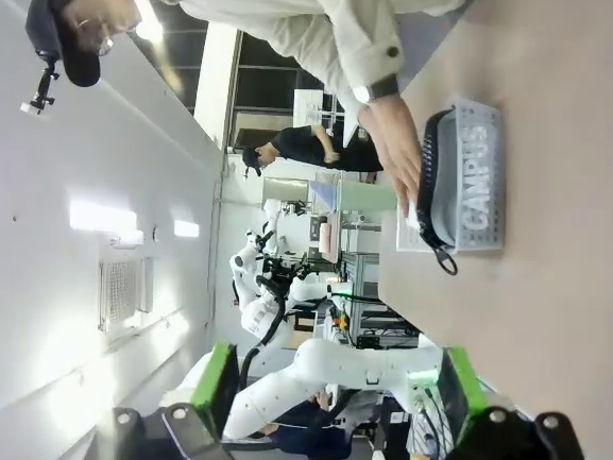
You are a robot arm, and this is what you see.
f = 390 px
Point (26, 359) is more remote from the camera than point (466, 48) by 1.7 m.
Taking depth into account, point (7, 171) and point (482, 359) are 3.2 m apart.
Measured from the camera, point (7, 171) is 2.3 m away.
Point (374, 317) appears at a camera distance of 2.7 m.
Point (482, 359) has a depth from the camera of 0.6 m.
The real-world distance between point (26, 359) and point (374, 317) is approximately 2.7 m.
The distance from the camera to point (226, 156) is 6.5 m.
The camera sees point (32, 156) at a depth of 2.6 m.
